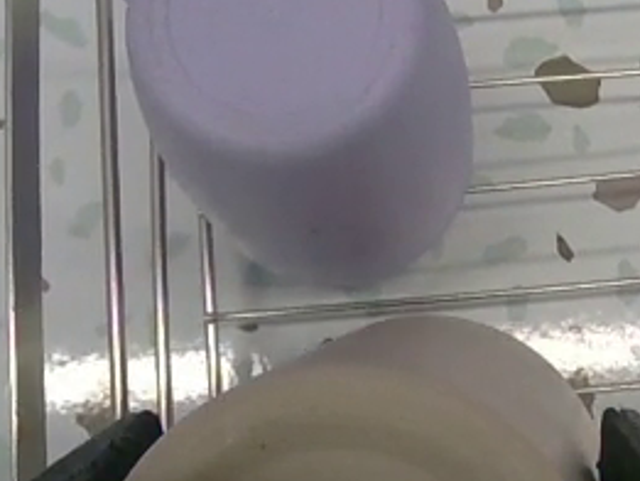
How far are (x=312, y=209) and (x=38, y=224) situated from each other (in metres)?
0.055

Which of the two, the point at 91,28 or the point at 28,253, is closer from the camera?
the point at 28,253

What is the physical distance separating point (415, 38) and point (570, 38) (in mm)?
149

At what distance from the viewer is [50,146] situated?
310 mm

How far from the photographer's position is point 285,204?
0.187 metres

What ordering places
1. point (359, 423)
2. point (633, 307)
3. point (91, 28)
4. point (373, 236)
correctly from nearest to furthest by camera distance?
point (359, 423) → point (373, 236) → point (633, 307) → point (91, 28)

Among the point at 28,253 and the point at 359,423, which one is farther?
the point at 28,253

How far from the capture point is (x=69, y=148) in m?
0.310

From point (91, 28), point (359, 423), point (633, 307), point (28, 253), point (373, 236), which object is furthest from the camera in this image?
point (91, 28)

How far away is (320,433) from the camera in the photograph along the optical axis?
0.105m

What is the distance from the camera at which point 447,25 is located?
7.39 inches

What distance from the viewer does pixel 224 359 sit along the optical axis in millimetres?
295

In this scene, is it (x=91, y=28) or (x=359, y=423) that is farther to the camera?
(x=91, y=28)

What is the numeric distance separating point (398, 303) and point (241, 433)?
18.8cm

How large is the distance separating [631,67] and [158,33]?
0.587ft

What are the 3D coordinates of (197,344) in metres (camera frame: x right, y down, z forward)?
(-0.036, 0.032, 0.296)

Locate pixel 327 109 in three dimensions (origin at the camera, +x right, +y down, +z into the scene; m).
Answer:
(0.002, -0.022, 0.165)

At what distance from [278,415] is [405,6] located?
0.087 meters

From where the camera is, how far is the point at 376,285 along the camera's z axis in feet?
0.959

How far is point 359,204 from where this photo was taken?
0.195 meters

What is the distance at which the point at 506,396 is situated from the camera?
119 mm

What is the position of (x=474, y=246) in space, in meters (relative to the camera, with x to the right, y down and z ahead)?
(0.048, 0.002, 0.291)

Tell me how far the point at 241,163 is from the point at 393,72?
3.1cm
